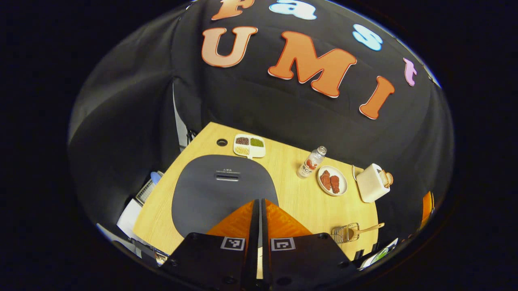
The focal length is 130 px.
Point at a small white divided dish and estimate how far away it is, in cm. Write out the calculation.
Position in the image: (256, 150)
Edge pixels: (233, 144), (265, 148)
Apparent size = sqrt((265 - 233)^2 + (148 - 144)^2) = 32 px
Actual size ≈ 16.5 cm
Depth = focal length * actual size / apparent size = 130 * 16.5 / 32 = 67.0 cm
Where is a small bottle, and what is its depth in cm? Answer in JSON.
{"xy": [313, 161], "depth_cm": 48.8}
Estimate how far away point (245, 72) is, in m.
0.565
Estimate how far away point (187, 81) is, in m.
0.679
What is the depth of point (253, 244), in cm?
5.8
